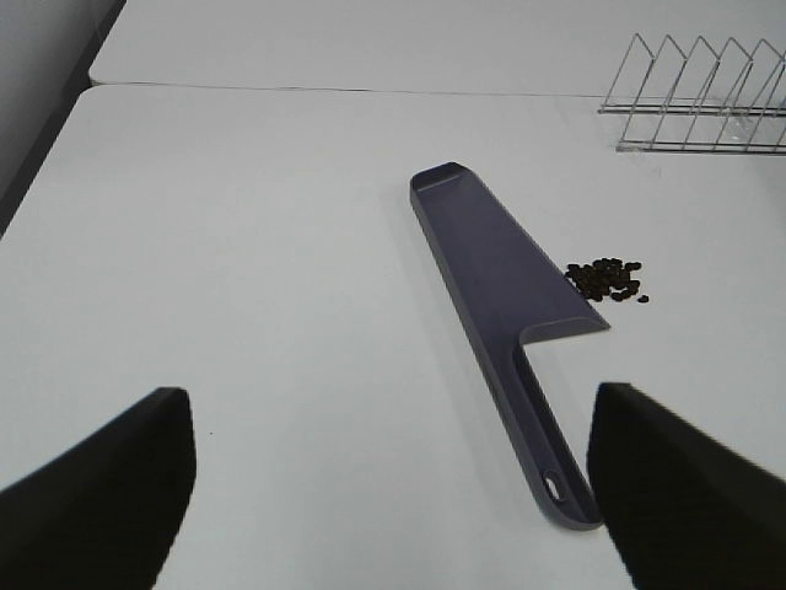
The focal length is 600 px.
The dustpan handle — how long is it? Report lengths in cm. 11.5
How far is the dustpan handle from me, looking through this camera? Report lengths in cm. 38.0
